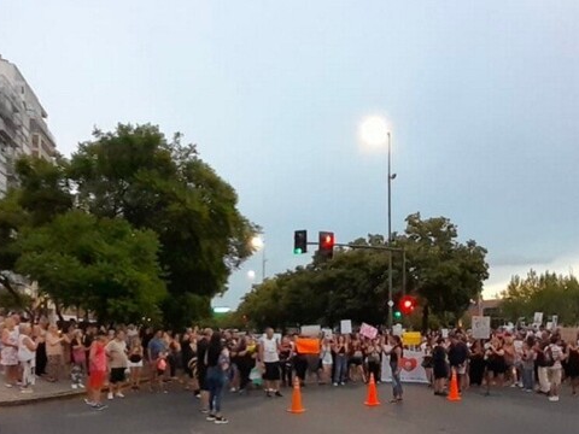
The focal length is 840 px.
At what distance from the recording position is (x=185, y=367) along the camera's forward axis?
2458cm

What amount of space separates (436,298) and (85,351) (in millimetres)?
35798

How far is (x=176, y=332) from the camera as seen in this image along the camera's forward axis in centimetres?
3759

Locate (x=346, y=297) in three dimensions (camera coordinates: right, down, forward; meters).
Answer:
(4.21, 5.88, 61.73)

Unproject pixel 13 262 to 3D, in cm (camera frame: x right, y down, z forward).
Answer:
(-1358, 223, 4210)

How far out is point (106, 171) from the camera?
35969 mm

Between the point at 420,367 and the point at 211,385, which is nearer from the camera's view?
the point at 211,385

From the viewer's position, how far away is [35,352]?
73.4ft

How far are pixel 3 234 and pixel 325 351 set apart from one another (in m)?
21.3

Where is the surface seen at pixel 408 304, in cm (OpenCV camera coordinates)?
(504, 371, 3559)

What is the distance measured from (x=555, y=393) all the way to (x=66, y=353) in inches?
550

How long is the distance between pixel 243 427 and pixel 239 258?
93.4 ft

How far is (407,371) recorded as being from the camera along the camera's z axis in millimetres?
28216

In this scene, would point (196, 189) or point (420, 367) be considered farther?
point (196, 189)

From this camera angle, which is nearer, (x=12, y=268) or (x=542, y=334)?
(x=542, y=334)

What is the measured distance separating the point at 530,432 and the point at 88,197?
25970mm

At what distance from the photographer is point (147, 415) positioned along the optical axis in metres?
17.1

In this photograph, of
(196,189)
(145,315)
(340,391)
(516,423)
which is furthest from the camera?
(196,189)

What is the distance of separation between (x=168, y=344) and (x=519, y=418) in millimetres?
12455

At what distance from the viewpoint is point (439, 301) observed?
183ft

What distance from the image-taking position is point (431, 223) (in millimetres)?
58982

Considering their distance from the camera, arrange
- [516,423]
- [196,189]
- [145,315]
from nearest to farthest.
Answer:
[516,423], [145,315], [196,189]

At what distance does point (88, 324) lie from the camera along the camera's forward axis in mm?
31644
